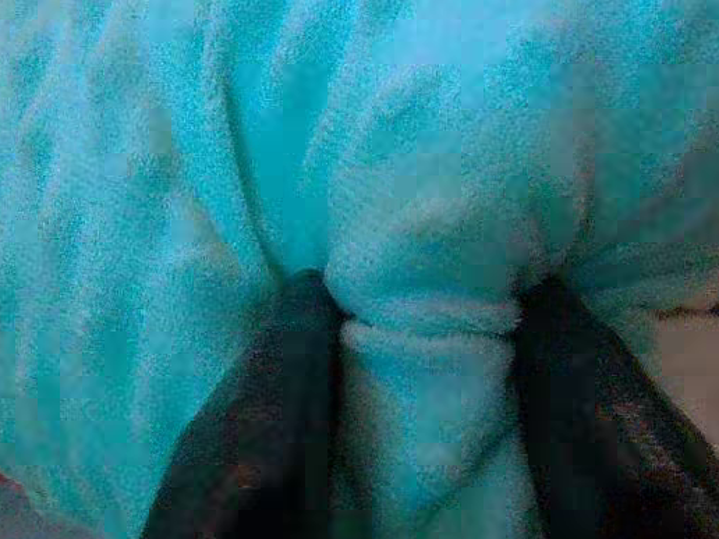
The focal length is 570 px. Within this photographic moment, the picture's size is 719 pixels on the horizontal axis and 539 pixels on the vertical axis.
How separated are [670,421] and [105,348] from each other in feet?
0.277

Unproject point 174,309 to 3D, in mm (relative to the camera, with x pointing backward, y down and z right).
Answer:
(-91, 6, -29)

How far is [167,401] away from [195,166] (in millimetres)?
39

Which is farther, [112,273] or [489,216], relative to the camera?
[112,273]

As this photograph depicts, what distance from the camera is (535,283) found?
8.5 centimetres

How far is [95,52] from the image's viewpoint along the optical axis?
10.3cm

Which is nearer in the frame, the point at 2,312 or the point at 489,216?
the point at 489,216

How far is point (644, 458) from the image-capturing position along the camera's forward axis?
61 mm

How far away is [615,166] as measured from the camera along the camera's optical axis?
0.240ft

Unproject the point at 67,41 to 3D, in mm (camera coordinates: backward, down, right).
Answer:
(-110, -44, -56)

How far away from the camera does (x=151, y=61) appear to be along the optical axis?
0.318 feet

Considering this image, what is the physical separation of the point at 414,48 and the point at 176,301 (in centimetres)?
5.3

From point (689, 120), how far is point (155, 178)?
0.080 metres

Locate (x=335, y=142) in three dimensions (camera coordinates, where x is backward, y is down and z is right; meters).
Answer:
(-0.081, -0.018, -0.003)

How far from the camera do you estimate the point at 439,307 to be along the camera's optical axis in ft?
0.243

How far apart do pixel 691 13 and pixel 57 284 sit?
104 millimetres

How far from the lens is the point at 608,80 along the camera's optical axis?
0.070 meters

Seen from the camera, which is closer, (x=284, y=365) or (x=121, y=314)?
(x=284, y=365)

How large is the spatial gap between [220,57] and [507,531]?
80mm

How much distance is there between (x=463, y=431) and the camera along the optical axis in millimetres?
73

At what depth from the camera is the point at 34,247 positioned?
10.3 centimetres
